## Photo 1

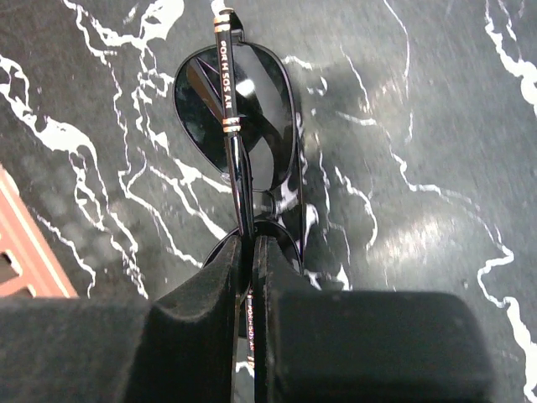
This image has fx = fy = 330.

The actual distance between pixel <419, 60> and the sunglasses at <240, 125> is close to 8 cm.
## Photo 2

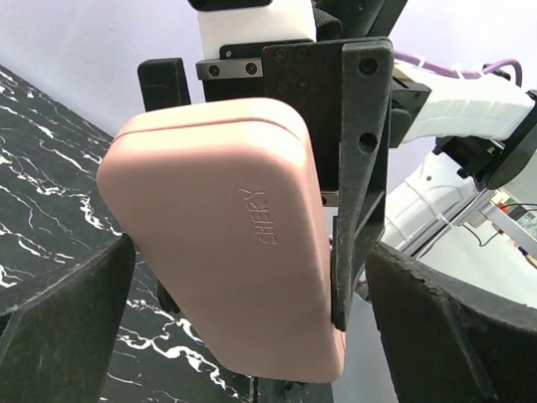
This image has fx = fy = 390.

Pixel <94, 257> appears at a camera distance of 12 cm.
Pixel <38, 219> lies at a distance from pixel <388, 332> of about 45 cm.
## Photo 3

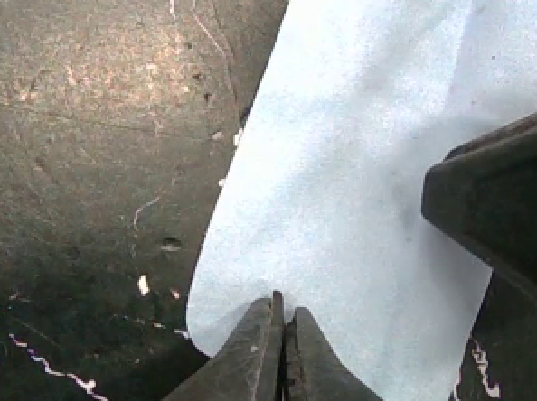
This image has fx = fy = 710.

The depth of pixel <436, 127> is 16 cm.
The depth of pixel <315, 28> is 15 cm.
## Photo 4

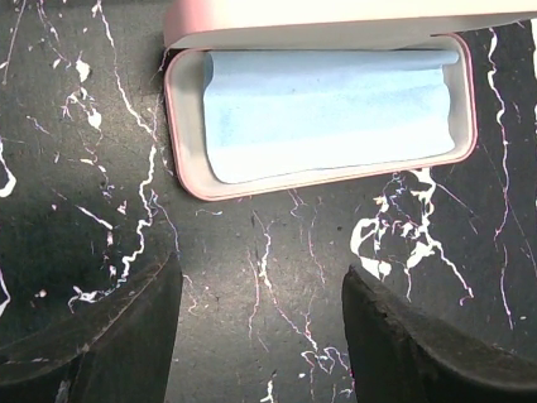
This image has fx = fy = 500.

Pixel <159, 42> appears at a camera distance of 23 cm.
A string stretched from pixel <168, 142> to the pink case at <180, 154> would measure 1 cm.
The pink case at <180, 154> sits 23 cm from the camera.
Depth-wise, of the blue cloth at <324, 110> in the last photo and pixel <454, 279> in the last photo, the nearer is the blue cloth at <324, 110> in the last photo.
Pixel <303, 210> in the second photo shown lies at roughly 12 cm from the camera.
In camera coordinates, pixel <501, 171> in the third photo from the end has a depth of 47 cm.
